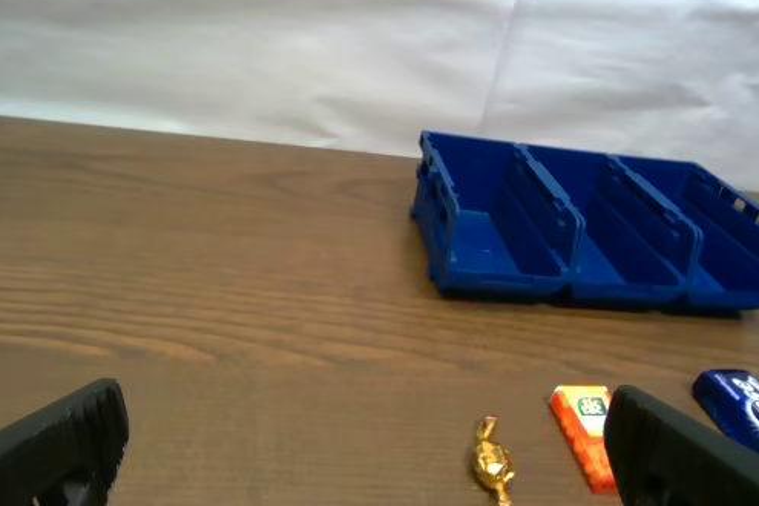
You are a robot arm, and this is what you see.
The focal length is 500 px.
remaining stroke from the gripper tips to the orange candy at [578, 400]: 7 inches
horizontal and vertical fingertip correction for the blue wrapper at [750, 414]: right: 9 inches, then down: 6 inches
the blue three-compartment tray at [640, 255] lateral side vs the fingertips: right
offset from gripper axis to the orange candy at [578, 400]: right: 5 inches, then down: 6 inches
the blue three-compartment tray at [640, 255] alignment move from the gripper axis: right: 9 inches, then down: 5 inches
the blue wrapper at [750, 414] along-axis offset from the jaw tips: 7 inches
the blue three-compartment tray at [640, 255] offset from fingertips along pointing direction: 13 inches
